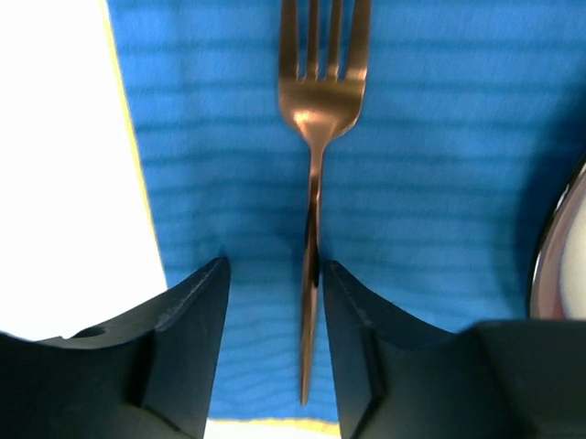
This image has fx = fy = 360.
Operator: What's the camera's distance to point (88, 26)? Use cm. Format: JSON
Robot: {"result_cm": 10.9}
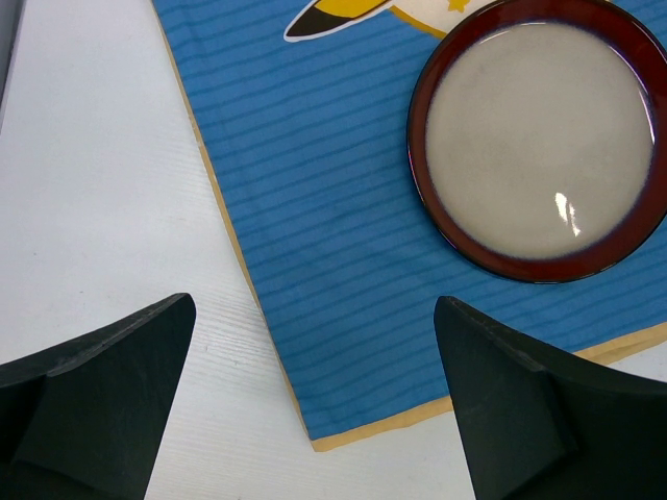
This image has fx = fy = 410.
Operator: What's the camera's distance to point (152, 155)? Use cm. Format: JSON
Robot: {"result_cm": 29.1}
